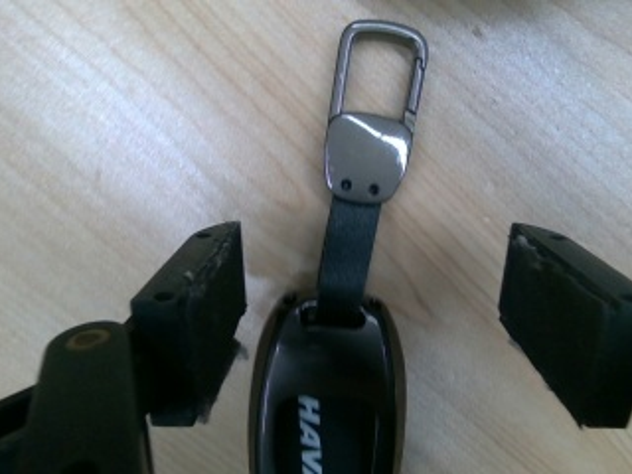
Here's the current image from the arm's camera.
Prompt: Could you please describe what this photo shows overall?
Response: A dark, glossy key fob with a short black strap and a shiny metal clip lies on a light wood-grain surface. The black fingers of a gripper are open on either side of it, and the lower end of the fob is cut off by the edge of the photo.

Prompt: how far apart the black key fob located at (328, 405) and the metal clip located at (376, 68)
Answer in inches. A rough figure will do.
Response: 3 in

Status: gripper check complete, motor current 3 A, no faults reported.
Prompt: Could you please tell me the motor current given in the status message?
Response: 3 A

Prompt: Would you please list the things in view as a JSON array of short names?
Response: ["key fob", "black strap", "metal clip", "gripper fingers", "wood-grain surface"]

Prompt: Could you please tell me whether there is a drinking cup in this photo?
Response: No, there isn't.

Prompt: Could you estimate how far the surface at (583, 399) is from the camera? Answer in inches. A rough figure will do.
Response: 3 in

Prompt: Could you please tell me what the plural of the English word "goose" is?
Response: Geese

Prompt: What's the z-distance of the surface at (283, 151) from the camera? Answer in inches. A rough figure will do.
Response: 4 in

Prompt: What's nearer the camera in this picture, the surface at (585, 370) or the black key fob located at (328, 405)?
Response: the surface at (585, 370)

